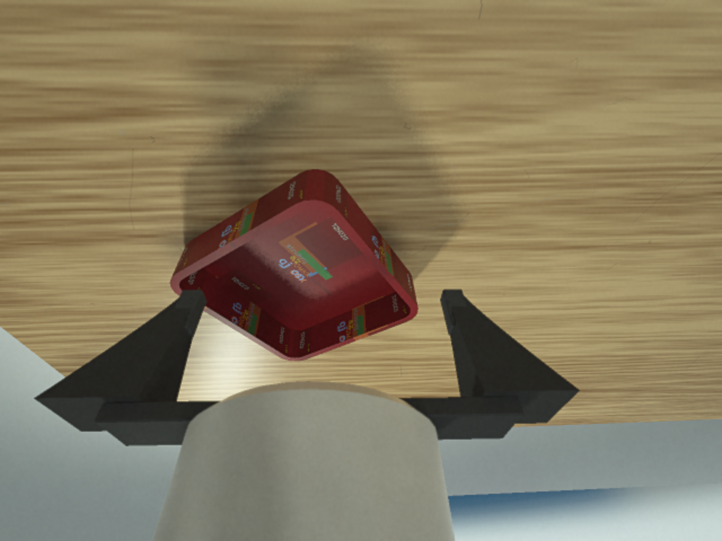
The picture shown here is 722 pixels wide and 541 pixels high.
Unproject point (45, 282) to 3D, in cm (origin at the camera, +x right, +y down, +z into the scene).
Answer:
(-25.1, 0.9, 27.8)

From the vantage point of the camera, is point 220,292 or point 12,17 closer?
point 12,17

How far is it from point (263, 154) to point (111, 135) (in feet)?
0.272

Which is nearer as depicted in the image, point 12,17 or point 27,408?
point 12,17

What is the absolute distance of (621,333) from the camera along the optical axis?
0.370 metres

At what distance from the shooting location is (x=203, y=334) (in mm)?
339

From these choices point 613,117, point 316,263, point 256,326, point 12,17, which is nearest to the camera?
point 12,17

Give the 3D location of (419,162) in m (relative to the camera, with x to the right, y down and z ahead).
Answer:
(0.036, -0.066, 0.215)

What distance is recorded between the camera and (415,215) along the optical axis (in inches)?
9.65

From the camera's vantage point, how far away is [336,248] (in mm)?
260

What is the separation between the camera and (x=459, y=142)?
20.7 cm

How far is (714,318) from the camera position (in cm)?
35.8

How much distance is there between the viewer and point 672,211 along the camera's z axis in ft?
0.827

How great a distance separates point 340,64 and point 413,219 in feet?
0.359

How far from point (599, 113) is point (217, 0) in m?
0.205

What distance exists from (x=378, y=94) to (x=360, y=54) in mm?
21

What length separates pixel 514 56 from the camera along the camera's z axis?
175mm
